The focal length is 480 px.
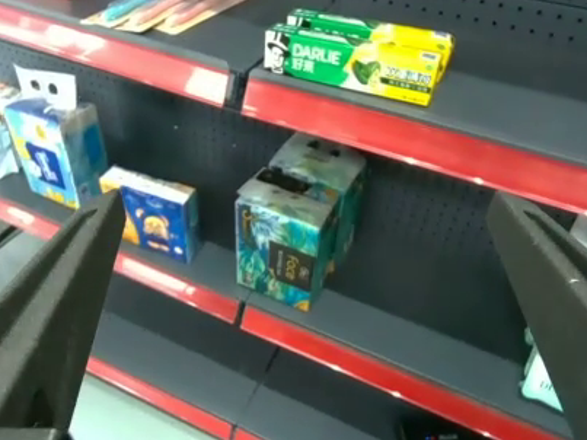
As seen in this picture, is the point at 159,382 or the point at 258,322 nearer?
the point at 258,322

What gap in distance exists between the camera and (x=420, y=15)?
680 mm

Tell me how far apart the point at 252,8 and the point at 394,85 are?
28.4 centimetres

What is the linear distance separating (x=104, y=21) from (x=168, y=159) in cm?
46.8

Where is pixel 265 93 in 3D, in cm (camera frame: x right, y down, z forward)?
(-2.9, -13.4, 51.1)

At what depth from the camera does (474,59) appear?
0.60 metres

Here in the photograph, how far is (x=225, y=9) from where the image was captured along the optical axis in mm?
647

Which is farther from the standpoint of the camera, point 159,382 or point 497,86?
point 159,382

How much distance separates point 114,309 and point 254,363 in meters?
0.37

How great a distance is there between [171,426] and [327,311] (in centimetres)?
52.2

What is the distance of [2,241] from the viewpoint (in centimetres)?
123.5

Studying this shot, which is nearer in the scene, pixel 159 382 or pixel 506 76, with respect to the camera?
pixel 506 76

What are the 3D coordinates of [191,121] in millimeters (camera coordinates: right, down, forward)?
(-204, -198, 958)

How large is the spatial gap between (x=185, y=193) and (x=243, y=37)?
27.1 cm

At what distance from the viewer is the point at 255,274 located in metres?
0.76

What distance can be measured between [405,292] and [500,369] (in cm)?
18.6

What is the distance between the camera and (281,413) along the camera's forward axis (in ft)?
3.29

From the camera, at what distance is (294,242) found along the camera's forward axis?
0.68m

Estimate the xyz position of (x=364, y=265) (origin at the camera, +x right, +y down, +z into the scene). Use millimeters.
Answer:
(131, 84, 869)

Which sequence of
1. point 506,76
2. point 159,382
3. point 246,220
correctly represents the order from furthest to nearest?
point 159,382
point 246,220
point 506,76

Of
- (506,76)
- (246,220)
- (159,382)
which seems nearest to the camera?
(506,76)

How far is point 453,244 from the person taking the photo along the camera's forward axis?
35.03 inches

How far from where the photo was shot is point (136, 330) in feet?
3.61
